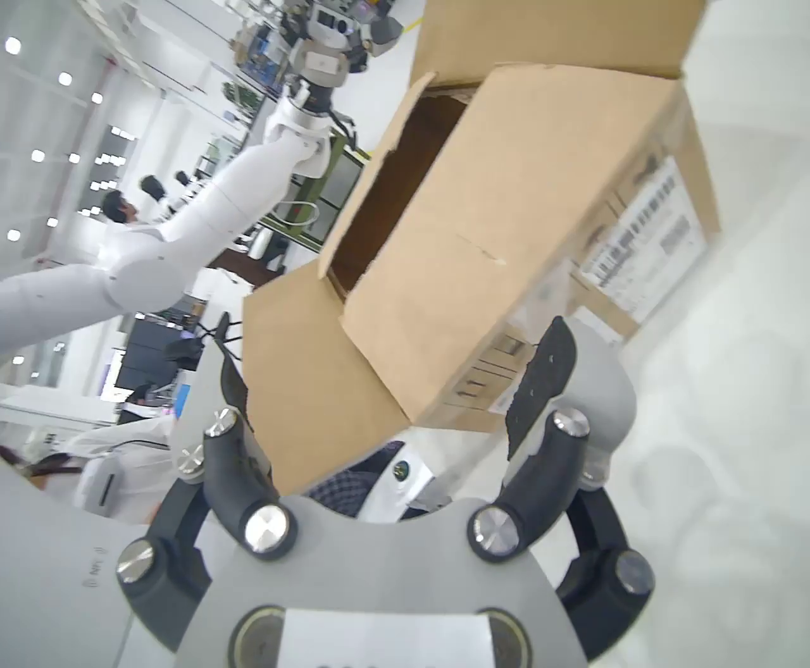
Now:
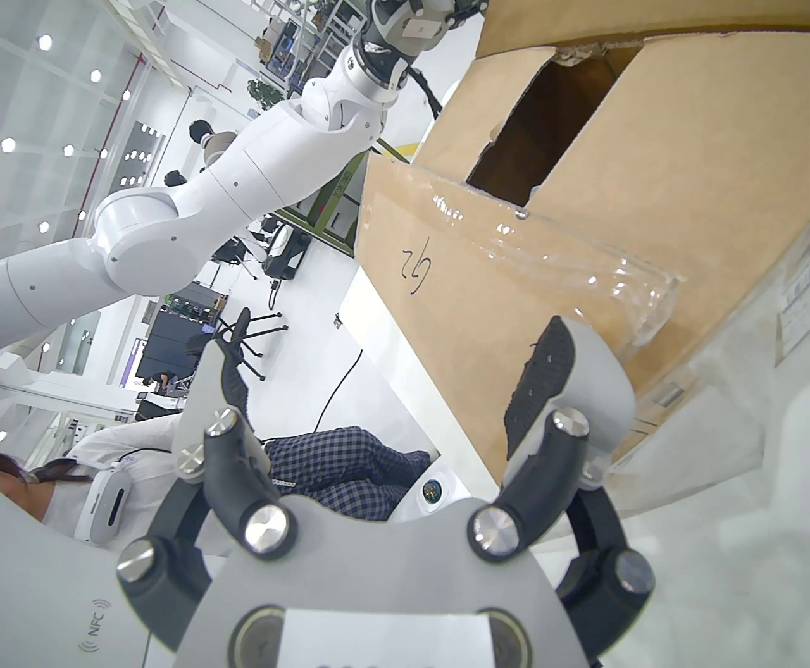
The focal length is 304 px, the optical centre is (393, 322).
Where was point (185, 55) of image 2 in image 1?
[158, 58]
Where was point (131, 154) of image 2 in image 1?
[102, 158]
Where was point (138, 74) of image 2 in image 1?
[110, 77]
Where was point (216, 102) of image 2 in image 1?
[190, 104]
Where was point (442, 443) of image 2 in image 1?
hidden
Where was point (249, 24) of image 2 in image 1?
[223, 27]
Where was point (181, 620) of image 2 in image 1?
on the gripper
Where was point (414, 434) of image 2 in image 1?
hidden
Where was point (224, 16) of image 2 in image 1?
[197, 19]
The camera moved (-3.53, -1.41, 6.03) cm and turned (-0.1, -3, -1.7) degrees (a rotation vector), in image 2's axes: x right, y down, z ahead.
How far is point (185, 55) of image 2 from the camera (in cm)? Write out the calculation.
In image 1: (158, 58)
Lens distortion: too large to triangulate
Depth by eye: about 468.2 cm
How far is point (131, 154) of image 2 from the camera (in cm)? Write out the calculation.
In image 1: (102, 158)
Lens distortion: too large to triangulate
Depth by eye: about 498.3 cm
